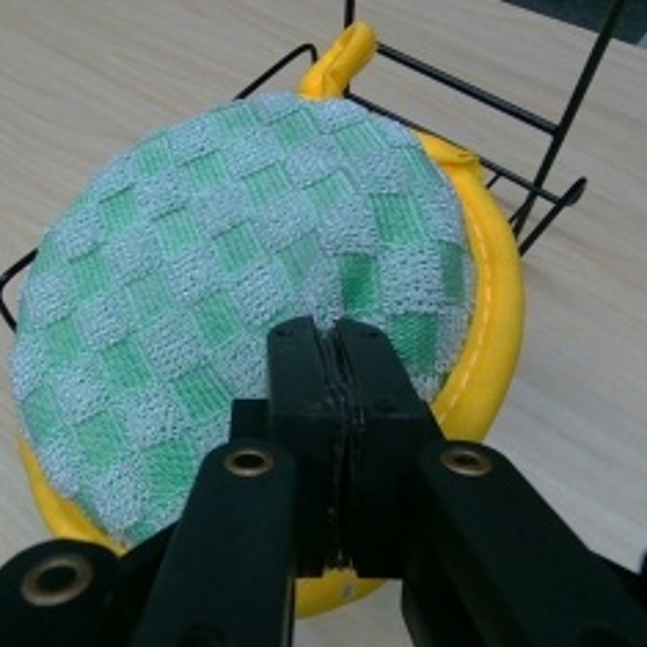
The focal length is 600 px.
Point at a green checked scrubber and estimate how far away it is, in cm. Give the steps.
Position in the image: (271, 216)
Edges: (17, 401), (450, 190)
Size in the image = sqrt((450 - 17)**2 + (401 - 190)**2) = 482 px
True size ~ 10.8 cm
Depth = focal length * true size / size in the image = 600 * 10.8 / 482 = 13.4 cm
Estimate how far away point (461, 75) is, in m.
0.347
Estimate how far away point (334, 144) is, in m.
0.139
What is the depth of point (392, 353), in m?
0.091
